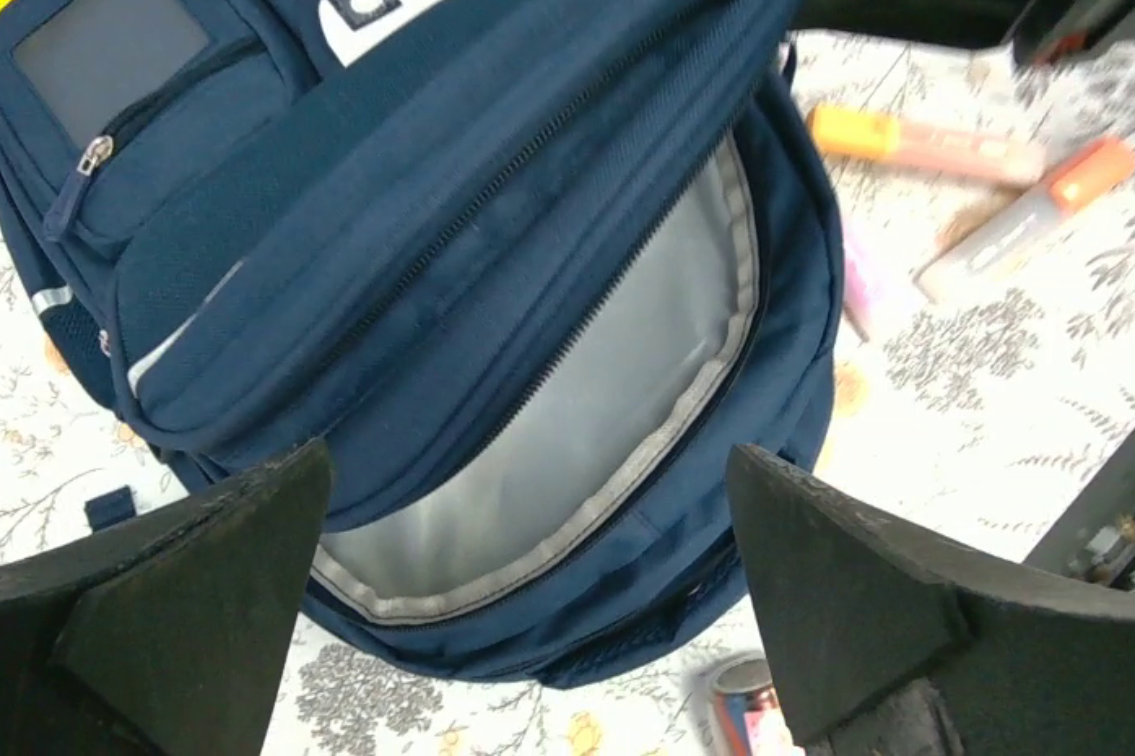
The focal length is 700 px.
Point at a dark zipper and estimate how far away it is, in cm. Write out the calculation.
Pixel: (126, 126)
Edge pixels: (44, 218), (227, 46)
Span in pixels = √((227 - 44)² + (218 - 46)²) = 251 px
Actual span ≈ 11.6 cm
Distance = focal length × actual span / span in pixels = 700 × 11.6 / 251 = 32.4 cm
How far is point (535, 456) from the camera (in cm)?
28.2
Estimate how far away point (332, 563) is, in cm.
28.7
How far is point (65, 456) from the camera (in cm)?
40.1
